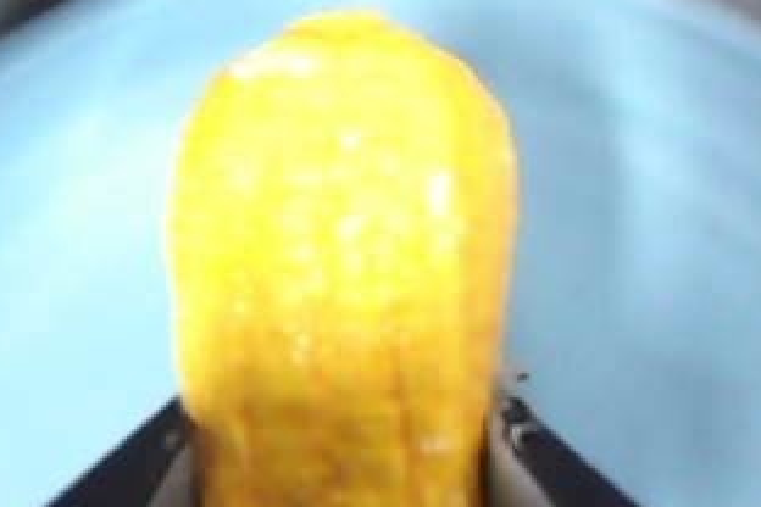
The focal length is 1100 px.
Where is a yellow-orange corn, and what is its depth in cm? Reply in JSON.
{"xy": [347, 176], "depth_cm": 11.1}
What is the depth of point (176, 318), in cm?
11.8
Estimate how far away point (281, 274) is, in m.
0.110
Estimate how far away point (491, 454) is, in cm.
11.6
